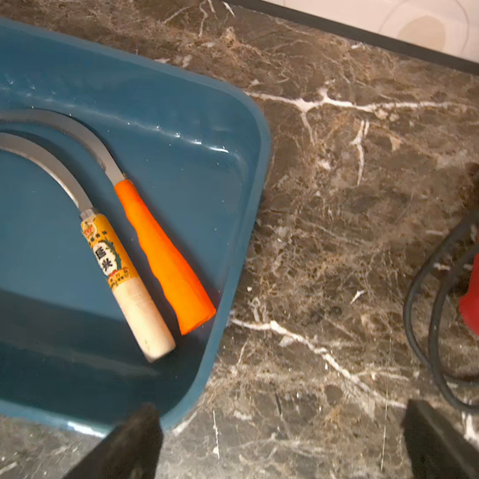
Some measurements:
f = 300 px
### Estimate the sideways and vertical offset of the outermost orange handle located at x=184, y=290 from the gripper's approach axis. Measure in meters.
left 0.084, down 0.053

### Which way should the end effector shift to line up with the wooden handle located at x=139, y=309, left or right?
left

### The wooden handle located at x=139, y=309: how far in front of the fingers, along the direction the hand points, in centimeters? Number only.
13.1

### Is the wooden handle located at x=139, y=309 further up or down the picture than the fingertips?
up

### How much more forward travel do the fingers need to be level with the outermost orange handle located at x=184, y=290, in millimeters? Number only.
145

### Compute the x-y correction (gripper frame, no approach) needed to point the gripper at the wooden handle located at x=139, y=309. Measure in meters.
left 0.116, down 0.061

